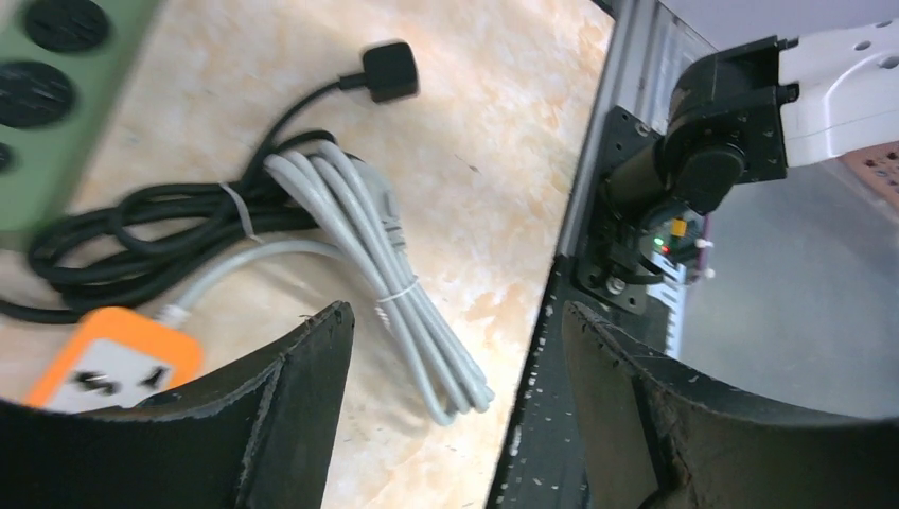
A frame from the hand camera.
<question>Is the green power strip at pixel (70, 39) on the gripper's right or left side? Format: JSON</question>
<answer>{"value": "left"}</answer>
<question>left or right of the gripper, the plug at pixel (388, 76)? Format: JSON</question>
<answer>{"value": "left"}</answer>
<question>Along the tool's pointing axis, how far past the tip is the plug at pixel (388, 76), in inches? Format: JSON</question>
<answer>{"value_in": 8.0}</answer>
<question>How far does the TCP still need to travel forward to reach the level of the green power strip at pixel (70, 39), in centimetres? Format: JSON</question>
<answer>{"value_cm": 14.4}</answer>
